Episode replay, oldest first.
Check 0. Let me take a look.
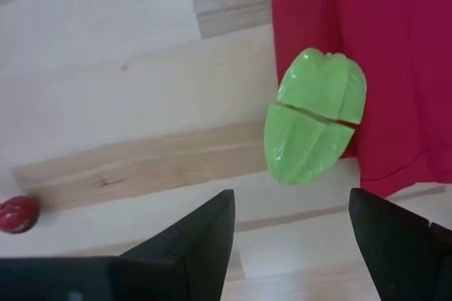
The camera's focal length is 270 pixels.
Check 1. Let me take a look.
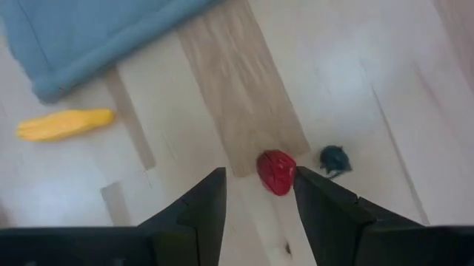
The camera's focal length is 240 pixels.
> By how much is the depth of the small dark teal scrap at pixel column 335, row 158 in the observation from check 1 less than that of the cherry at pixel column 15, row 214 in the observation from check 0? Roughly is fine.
41 millimetres
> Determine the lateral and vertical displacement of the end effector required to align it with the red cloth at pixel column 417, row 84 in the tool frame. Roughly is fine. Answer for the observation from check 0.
right 74 millimetres, then up 38 millimetres
